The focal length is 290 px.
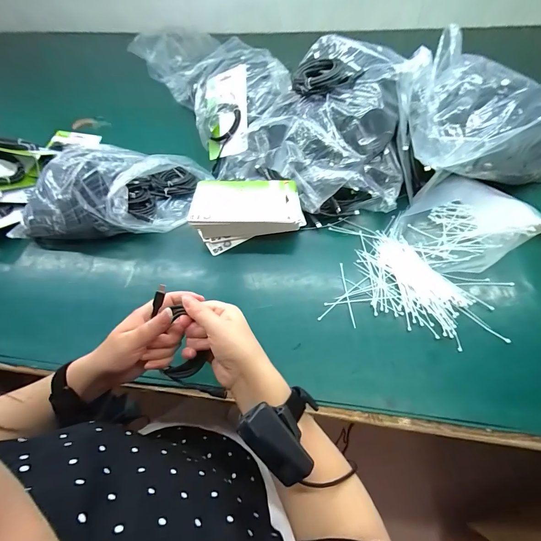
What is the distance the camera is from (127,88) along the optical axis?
0.838 metres

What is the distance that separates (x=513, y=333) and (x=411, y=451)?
0.840 m

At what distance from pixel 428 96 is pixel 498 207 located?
229mm

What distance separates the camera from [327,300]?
456mm

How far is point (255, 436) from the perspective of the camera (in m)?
0.241

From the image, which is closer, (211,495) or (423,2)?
(211,495)

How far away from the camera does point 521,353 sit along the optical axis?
1.301ft

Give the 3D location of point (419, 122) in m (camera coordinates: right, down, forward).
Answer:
(0.253, -0.250, 0.495)

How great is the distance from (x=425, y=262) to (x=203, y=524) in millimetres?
455

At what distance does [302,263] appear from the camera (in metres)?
0.501

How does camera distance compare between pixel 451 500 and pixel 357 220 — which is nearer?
pixel 357 220

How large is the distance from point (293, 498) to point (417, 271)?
1.193 ft

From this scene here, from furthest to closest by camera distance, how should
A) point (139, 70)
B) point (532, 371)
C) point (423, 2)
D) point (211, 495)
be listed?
point (423, 2), point (139, 70), point (532, 371), point (211, 495)

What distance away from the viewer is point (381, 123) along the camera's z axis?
1.729 feet

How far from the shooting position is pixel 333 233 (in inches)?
21.25

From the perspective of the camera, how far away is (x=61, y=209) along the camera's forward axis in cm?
50.6

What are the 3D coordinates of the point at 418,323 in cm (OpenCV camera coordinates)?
(21.7, 7.7, 42.8)

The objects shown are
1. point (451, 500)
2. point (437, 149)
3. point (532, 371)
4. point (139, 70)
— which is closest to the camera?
point (532, 371)

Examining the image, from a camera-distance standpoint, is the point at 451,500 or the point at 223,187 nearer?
the point at 223,187

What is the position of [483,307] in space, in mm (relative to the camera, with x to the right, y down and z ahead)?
(316, 55, 434)

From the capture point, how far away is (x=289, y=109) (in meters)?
0.541

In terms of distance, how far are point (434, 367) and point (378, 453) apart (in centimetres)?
86.8

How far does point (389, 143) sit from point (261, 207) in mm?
261
